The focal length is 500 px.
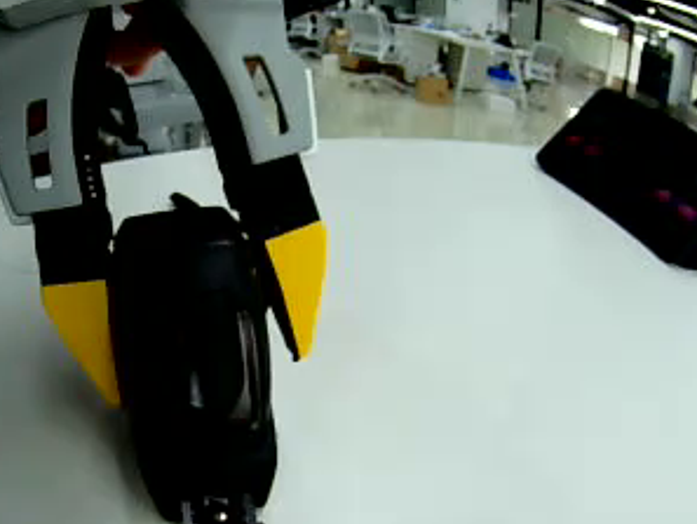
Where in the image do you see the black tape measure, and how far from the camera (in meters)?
(198,360), 0.131 meters

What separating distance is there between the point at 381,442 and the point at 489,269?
0.565 ft

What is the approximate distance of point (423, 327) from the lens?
10.45 inches

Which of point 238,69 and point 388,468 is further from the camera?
point 388,468

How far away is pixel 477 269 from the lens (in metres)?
0.327

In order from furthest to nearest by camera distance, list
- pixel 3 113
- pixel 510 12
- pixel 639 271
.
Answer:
pixel 510 12
pixel 639 271
pixel 3 113

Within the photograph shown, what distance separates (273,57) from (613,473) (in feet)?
0.681

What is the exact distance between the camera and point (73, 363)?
0.217 metres

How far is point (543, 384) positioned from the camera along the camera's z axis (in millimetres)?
231

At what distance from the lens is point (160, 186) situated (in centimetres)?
43.9

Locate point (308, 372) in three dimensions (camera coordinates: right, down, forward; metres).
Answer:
(-0.018, 0.051, 0.228)

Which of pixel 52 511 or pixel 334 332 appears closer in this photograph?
pixel 52 511

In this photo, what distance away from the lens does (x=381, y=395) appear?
8.53 inches

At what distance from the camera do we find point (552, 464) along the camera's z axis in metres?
0.187

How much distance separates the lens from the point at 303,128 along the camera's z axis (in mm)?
152

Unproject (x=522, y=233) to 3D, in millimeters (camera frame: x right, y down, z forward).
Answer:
(139, -26, 381)

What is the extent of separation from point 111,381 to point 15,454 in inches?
2.89

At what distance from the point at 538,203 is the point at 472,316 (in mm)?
217
